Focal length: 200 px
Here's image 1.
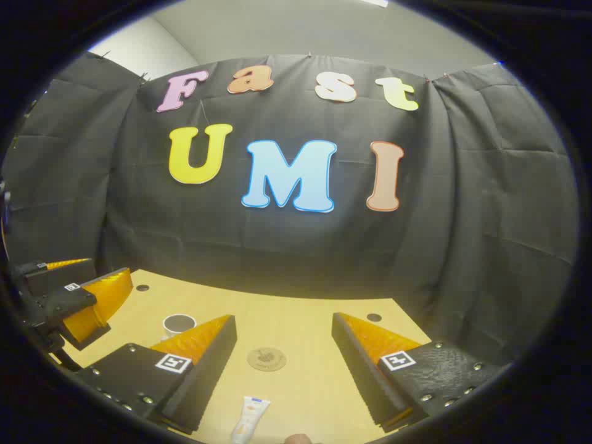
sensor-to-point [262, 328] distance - 49.1 cm.
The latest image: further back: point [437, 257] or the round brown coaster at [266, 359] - Point [437, 257].
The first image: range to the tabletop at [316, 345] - 43.5 cm.
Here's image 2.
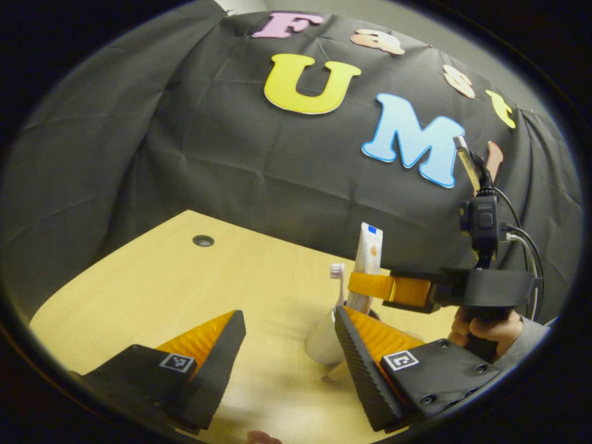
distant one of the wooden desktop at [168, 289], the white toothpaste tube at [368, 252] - The wooden desktop.
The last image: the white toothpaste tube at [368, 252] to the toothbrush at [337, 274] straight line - 5.0 cm.
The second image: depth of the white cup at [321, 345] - 25.1 cm.
